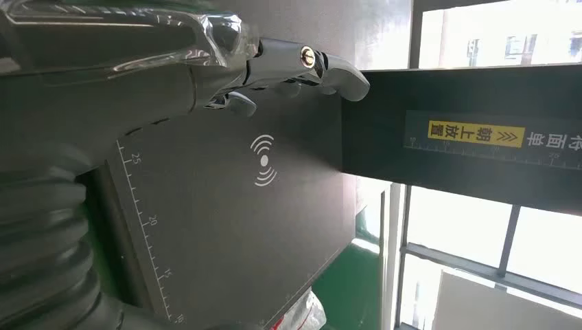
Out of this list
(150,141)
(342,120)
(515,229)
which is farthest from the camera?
(515,229)

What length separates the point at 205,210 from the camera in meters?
0.287

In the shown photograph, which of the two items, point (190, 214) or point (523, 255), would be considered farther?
point (523, 255)

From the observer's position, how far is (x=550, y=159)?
325 millimetres

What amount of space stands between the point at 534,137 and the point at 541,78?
0.063 meters

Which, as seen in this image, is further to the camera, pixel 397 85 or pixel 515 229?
pixel 515 229

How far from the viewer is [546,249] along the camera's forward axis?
100.09 inches

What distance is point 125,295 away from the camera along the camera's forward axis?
0.827 feet

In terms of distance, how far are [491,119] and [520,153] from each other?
0.167ft

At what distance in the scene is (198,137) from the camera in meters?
0.267

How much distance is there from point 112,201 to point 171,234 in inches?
2.36

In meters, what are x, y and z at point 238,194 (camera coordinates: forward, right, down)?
(0.320, -0.057, 0.029)

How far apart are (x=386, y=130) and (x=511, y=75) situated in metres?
0.161

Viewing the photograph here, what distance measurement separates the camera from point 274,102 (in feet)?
1.142

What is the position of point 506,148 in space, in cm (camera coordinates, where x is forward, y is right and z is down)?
(34.8, 25.4, -2.3)

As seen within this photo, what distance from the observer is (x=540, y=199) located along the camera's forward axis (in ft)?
1.117

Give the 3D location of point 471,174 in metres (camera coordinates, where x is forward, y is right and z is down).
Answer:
(0.381, 0.232, 0.010)

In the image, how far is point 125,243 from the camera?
0.771 ft

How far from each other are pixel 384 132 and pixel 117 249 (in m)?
0.364

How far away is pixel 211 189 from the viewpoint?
0.945 feet

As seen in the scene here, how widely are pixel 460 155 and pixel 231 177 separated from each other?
0.955 ft

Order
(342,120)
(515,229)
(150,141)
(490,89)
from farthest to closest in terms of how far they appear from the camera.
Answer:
(515,229) > (342,120) > (490,89) > (150,141)

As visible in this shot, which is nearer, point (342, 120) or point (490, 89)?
point (490, 89)
